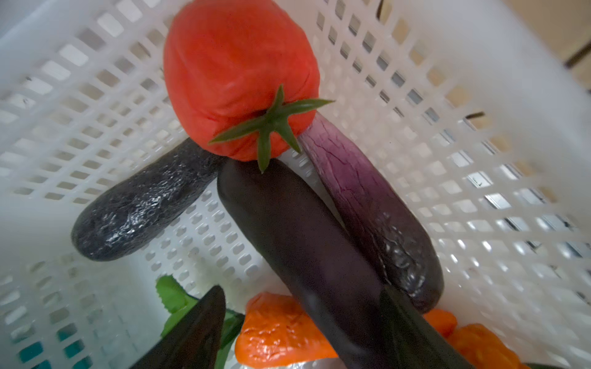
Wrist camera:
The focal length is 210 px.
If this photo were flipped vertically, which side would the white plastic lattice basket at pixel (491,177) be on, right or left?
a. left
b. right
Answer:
b. right
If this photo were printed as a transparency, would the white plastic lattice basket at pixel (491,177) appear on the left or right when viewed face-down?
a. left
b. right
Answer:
a. left
